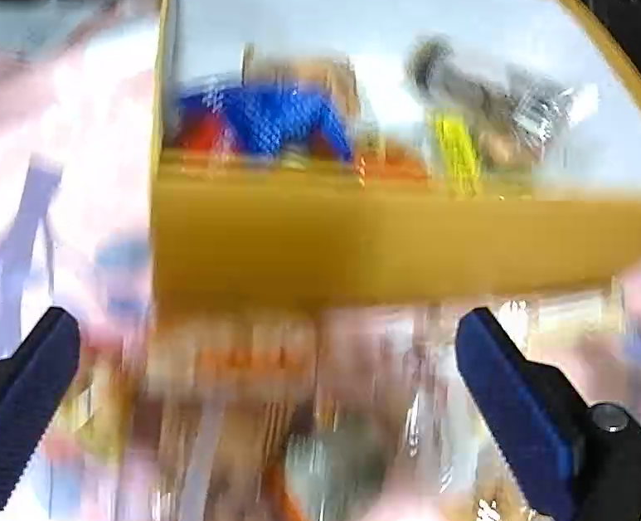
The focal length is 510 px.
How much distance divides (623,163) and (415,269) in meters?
0.209

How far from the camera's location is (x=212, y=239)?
19.1 cm

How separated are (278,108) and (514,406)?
22.4cm

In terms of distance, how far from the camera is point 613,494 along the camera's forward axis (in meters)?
0.060

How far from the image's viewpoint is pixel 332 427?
0.226 metres

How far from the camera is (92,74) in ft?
1.055

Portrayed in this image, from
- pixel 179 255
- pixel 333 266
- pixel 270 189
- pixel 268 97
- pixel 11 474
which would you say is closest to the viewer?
pixel 11 474

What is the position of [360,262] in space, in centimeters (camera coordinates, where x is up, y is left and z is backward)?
(-0.1, -1.7, -22.3)

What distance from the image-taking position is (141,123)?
317 millimetres

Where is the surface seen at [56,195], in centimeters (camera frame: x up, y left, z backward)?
(3.5, 15.7, -27.4)

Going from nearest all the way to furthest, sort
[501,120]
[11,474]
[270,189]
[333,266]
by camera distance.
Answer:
[11,474] → [270,189] → [333,266] → [501,120]

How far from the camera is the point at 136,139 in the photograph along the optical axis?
12.21 inches

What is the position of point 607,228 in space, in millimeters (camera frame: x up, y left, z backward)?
(11, -152, -239)

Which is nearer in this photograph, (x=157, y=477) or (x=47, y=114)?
(x=157, y=477)

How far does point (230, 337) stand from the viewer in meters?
0.216

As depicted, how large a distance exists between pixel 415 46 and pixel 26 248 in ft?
1.082

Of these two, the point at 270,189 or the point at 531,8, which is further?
the point at 531,8

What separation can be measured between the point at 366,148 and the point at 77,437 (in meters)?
0.248

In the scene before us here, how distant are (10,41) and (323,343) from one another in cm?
33.3

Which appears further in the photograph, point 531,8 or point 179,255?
point 531,8

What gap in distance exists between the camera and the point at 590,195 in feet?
0.686

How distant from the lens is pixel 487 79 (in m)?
0.372

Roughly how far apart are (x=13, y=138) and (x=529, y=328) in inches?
13.48
